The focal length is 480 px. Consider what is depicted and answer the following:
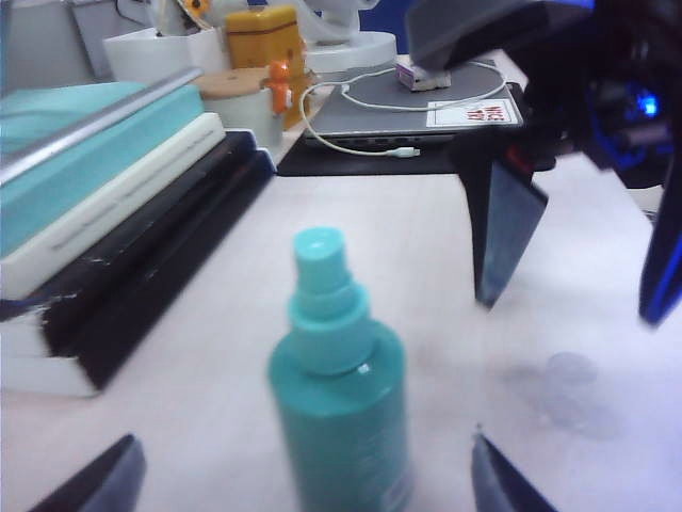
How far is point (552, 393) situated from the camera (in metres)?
0.226

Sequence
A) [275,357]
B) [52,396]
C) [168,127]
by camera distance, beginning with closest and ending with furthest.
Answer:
[275,357] → [52,396] → [168,127]

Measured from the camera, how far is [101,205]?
30.1 cm

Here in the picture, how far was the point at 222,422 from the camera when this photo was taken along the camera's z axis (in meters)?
0.229

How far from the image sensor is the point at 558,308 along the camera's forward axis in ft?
0.904

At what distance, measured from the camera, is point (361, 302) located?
0.479 ft

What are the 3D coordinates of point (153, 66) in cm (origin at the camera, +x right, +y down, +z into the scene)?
(-22.3, -21.6, 55.2)

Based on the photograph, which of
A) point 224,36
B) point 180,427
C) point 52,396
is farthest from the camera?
point 224,36

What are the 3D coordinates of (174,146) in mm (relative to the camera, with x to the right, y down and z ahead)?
(-136, -86, 377)

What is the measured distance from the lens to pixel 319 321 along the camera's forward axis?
0.461 ft

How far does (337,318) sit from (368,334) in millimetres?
14

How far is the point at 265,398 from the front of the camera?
23.9 cm

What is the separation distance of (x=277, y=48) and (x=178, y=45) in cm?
11.3

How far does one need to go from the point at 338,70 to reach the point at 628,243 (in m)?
0.579

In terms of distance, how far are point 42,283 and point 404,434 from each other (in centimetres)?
20.8

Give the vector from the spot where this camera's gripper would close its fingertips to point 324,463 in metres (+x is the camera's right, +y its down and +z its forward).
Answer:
(0.001, 0.028, 0.060)

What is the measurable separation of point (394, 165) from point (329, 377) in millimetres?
351

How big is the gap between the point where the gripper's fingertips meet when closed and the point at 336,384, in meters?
0.051

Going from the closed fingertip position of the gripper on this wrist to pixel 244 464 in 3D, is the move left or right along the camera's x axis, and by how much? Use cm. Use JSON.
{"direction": "left", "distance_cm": 3.6}

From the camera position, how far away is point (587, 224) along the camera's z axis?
13.80 inches

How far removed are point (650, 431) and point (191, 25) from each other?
0.562m

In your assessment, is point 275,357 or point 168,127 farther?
point 168,127

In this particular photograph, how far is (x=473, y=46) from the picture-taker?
17.3 centimetres

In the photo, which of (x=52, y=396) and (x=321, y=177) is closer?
(x=52, y=396)

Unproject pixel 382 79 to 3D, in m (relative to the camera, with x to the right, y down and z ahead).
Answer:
(0.045, -0.250, 0.683)

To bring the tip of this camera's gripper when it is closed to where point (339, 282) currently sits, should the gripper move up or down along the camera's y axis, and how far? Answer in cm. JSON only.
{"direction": "up", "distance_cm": 3.1}

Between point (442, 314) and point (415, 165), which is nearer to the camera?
point (442, 314)
